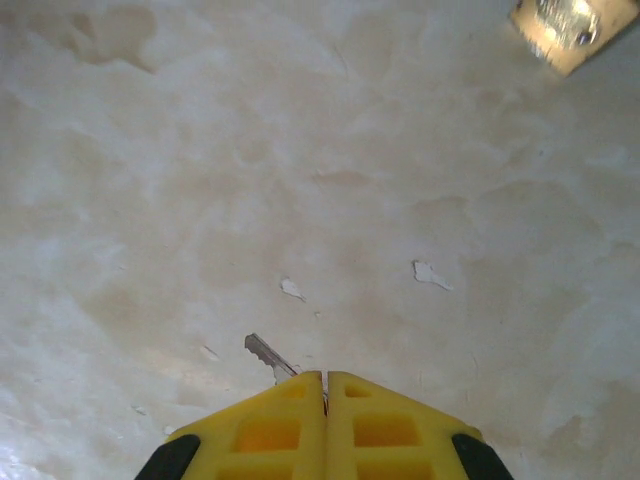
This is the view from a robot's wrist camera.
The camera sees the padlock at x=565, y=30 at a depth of 123 mm.
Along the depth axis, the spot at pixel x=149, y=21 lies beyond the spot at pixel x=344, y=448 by 101 mm.
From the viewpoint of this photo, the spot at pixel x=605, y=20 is 116 mm away.
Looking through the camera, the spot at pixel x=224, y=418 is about 69 mm away.
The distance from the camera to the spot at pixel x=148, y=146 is 163 mm.
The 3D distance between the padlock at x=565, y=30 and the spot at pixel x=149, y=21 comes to 155 mm.
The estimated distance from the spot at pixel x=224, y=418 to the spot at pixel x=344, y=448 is 22 mm.
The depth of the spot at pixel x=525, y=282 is 142 mm.
